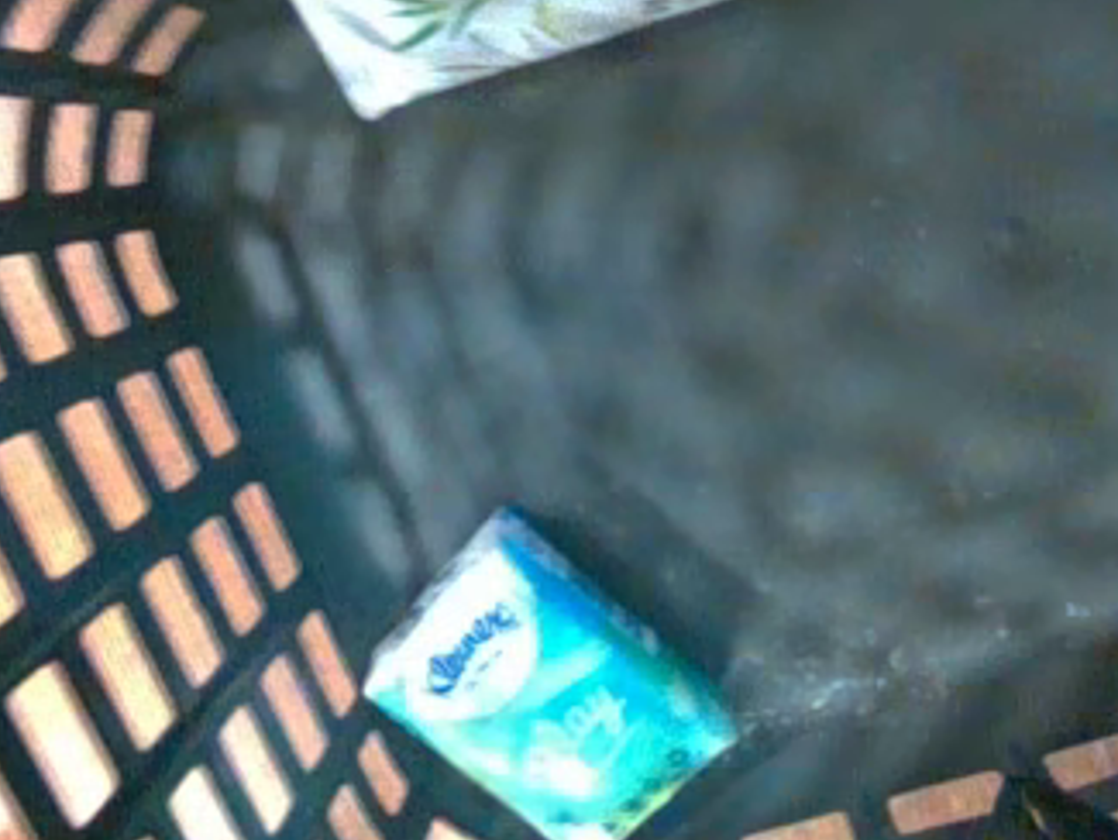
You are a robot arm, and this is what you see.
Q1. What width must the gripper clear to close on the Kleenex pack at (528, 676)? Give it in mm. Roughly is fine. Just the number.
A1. 74

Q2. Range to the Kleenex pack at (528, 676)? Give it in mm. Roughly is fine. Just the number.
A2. 257

